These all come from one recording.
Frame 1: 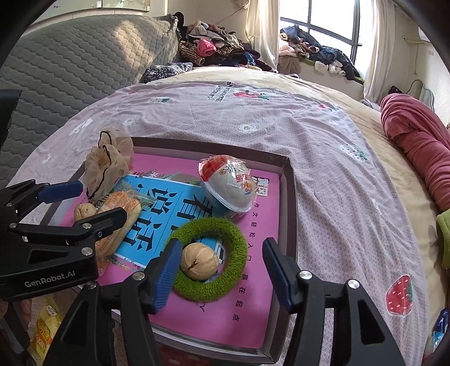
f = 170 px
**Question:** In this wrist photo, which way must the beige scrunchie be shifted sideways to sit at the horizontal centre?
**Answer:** right

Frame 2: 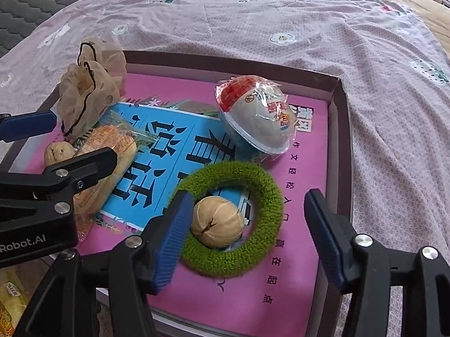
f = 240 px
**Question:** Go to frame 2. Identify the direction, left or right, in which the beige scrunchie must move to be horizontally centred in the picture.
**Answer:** right

